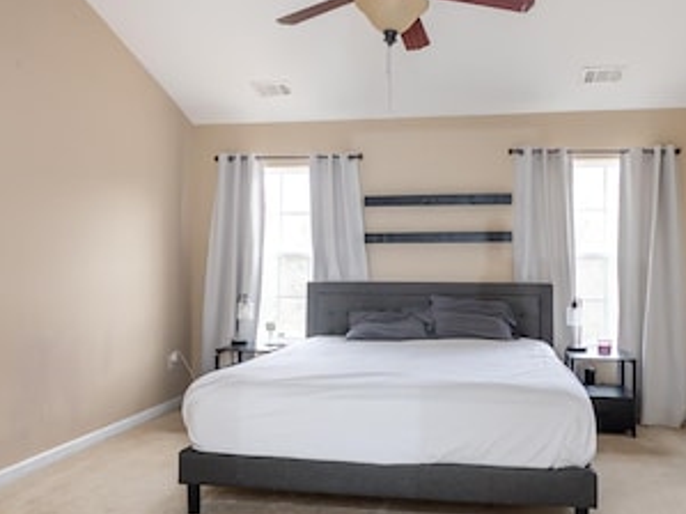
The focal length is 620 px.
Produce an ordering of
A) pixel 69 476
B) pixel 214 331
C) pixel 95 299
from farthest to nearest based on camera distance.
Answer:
pixel 214 331 > pixel 95 299 > pixel 69 476

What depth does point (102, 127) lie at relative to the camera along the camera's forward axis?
4563mm

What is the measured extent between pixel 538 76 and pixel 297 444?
325cm

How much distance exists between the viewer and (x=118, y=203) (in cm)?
476

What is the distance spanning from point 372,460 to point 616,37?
10.6 ft

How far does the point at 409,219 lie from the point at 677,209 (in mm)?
2133

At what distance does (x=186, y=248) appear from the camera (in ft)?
18.9

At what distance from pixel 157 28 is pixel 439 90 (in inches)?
83.7

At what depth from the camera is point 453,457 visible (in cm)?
276

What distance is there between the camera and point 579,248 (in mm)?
5049

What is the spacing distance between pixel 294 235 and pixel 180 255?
1.02m

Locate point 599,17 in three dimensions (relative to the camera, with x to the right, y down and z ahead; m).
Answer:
(1.70, -1.57, 3.94)

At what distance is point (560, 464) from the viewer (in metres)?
2.64

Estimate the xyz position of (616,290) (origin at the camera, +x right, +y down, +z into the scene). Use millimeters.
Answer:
(2259, 275, 4873)

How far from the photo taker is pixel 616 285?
4.86m

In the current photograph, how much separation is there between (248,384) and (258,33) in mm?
2617

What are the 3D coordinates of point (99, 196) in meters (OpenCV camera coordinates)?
(-1.68, -0.42, 4.55)

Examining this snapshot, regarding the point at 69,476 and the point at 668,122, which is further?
the point at 668,122

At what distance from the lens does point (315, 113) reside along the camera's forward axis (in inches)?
213

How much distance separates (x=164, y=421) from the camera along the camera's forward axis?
16.6 feet

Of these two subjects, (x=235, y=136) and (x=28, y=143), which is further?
(x=235, y=136)

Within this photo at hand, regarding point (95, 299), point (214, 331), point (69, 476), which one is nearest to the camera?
point (69, 476)
